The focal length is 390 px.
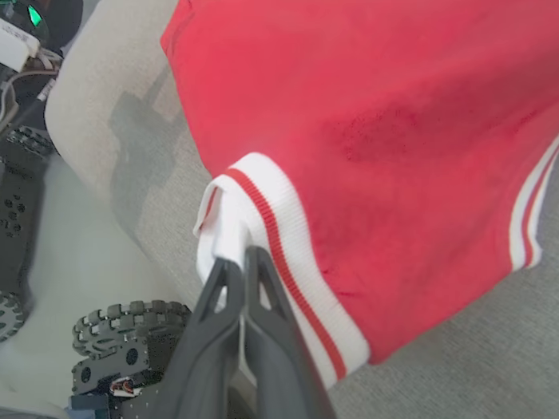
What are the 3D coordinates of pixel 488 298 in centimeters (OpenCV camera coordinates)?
(9.8, 4.2, 19.8)

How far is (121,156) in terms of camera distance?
385 millimetres

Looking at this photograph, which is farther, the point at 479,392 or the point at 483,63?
the point at 479,392

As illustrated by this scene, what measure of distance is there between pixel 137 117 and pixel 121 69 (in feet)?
0.30

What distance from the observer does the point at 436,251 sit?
155 mm

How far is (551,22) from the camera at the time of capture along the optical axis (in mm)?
168

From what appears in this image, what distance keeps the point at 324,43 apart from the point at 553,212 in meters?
0.16

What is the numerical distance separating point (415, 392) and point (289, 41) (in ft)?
0.72

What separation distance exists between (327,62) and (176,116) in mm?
166

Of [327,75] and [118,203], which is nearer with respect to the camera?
[327,75]

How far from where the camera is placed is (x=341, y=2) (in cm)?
26.3

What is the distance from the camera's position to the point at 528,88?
0.17 meters

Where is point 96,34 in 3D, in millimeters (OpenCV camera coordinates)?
(-251, -241, 511)

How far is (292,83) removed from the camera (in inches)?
10.04

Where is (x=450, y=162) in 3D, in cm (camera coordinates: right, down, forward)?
(6.9, -1.9, 16.8)

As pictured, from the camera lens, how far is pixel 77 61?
1.690ft

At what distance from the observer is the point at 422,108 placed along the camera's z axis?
163mm

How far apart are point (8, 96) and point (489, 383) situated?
0.33 metres

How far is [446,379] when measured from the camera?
0.643ft

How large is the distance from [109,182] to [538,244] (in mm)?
350

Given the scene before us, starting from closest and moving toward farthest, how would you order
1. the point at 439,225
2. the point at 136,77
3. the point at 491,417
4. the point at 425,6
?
1. the point at 439,225
2. the point at 491,417
3. the point at 425,6
4. the point at 136,77

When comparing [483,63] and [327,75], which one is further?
[327,75]

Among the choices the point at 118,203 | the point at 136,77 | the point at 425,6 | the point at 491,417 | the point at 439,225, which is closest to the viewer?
the point at 439,225
